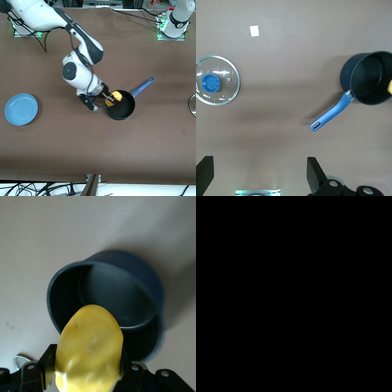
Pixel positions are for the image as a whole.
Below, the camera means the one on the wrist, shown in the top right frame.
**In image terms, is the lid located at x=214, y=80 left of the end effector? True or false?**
true

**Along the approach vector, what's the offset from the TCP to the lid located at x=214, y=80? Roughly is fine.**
0.34 m forward.

